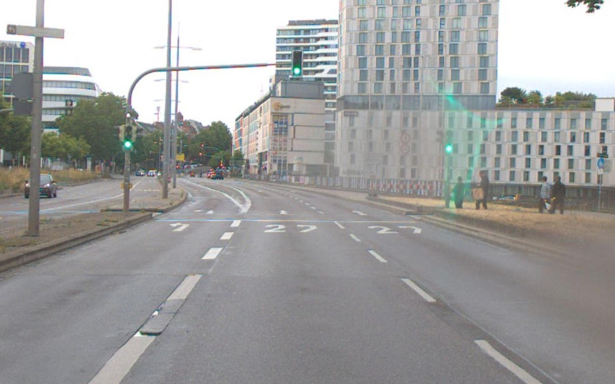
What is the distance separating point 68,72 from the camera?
22163 millimetres

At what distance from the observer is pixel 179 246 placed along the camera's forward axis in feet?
74.3

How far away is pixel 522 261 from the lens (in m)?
19.4

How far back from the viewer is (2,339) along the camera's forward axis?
32.6 feet

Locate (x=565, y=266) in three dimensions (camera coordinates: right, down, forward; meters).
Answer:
(4.60, 1.27, 18.14)

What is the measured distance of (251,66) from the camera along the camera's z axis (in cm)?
3898

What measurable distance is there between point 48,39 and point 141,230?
28.1 ft

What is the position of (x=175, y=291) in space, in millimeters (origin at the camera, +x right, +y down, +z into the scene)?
(-1848, 1327, 14183)

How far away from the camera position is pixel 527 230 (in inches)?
941

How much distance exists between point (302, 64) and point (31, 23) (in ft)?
59.0

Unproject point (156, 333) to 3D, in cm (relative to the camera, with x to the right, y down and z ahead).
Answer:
(-152, 136, 1029)

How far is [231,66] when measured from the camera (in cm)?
3897

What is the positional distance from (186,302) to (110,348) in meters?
3.43

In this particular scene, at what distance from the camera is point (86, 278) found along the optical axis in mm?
16078

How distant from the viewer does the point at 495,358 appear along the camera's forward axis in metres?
8.96

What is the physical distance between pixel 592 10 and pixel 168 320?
1497 centimetres

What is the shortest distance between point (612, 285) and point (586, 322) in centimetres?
394

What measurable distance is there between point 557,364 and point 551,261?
10581 mm
